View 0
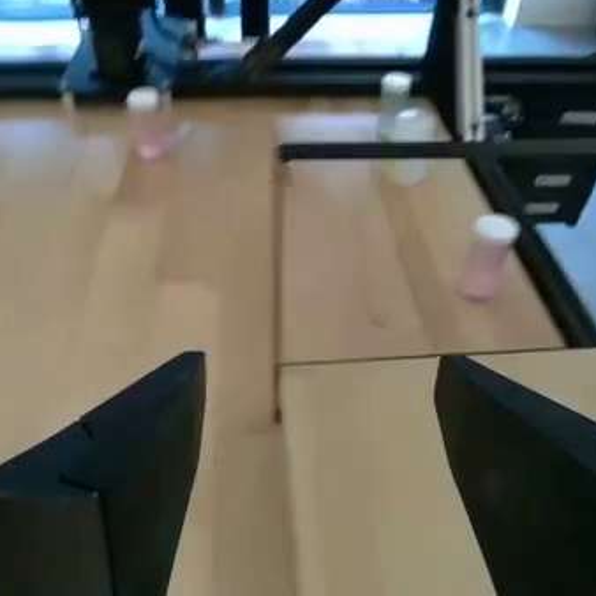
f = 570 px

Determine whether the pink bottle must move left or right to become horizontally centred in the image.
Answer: left
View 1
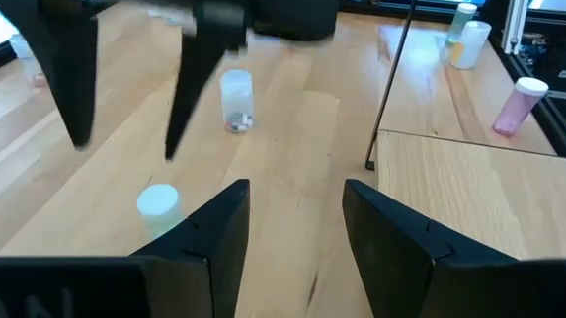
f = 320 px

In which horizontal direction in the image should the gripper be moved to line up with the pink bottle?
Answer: right
